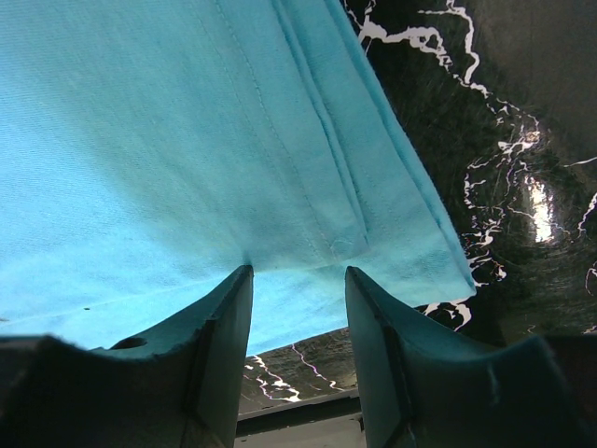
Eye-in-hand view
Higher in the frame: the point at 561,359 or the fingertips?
In the frame, the fingertips appear higher than the point at 561,359.

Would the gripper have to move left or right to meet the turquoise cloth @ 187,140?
Should be left.

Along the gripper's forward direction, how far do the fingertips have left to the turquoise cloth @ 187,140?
Roughly 13 millimeters ahead of the tips.

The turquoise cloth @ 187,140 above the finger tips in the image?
Yes.

